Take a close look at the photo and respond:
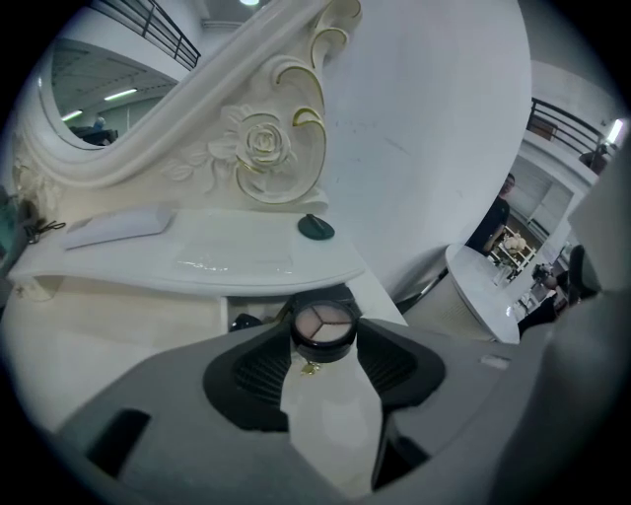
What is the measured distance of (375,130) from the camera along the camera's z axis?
0.702 ft

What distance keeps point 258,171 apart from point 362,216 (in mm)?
253

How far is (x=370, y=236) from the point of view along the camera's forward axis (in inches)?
15.91

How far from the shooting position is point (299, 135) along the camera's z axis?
15.8 centimetres

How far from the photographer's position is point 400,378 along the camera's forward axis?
0.176 feet

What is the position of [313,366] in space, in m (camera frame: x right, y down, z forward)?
(-0.006, 0.113, 0.123)

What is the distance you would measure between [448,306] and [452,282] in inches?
4.22

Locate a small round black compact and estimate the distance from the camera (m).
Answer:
(322,326), 0.088 m

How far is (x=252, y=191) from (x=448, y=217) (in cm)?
73.3

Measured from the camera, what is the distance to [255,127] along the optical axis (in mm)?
128

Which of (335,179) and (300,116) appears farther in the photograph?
(335,179)

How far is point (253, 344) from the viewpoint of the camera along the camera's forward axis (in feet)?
0.197

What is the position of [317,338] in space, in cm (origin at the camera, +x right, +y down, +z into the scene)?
(-0.1, 5.4, 8.3)

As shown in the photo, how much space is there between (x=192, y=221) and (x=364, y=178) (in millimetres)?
299

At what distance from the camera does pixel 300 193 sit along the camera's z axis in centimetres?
21.1

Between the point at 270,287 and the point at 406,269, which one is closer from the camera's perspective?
the point at 270,287

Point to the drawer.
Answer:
[245,319]

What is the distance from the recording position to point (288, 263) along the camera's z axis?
154mm

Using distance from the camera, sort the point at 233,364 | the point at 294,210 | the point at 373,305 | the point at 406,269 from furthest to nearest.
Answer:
the point at 406,269 > the point at 373,305 > the point at 294,210 > the point at 233,364
